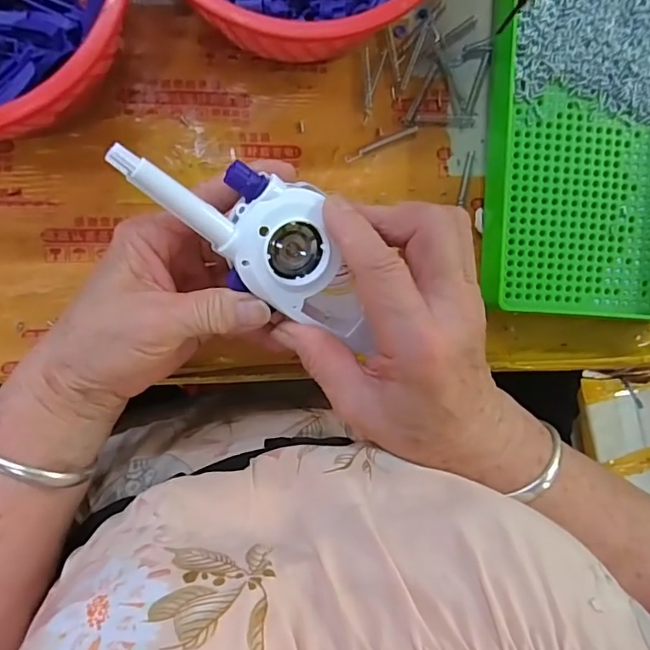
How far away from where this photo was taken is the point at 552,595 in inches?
7.19

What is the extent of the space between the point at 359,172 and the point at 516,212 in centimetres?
10.6

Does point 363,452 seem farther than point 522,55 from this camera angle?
No

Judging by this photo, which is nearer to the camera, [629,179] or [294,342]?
[294,342]

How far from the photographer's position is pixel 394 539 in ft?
0.675

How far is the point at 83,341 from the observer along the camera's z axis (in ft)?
0.778

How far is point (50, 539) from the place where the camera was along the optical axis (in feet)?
0.853

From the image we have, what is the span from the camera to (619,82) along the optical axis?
0.345 metres

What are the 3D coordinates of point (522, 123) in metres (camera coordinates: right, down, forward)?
(0.128, -0.128, 0.343)

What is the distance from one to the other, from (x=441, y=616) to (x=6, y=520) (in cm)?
20.9

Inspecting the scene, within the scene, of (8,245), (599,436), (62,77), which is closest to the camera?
(62,77)

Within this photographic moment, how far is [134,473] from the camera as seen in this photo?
1.020 ft

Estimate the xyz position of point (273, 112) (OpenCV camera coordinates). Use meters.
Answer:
(-0.033, -0.134, 0.334)

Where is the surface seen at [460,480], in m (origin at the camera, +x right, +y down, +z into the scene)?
(0.065, 0.076, 0.242)

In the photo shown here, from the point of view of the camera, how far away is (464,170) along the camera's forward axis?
34.8 cm

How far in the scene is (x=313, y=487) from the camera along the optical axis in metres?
0.256

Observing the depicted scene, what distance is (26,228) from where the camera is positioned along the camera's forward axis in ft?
1.017

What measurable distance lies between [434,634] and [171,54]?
345 millimetres

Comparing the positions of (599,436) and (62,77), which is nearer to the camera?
(62,77)

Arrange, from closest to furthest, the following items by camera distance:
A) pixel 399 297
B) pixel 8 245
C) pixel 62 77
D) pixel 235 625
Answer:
pixel 235 625
pixel 399 297
pixel 62 77
pixel 8 245

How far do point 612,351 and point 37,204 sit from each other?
1.275ft

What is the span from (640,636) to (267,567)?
142 mm
